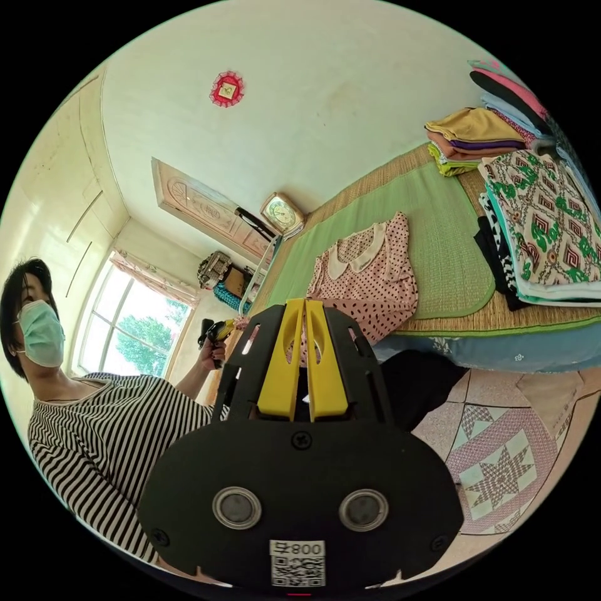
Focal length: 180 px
Input: between point (223, 193) and point (280, 369) which is further from camera
Output: point (223, 193)
Input: Point (243, 433) and point (255, 207): which one is nearer to the camera?
Output: point (243, 433)
Input: Okay, point (353, 218) versus point (216, 283): which one's closer to the camera?
Output: point (353, 218)
Input: Distance of point (287, 241) from the lens in feet? Digits only.
Output: 4.9
Input: How far do you reckon point (223, 193) is from point (353, 218) in feet? Digits only.
Output: 4.3
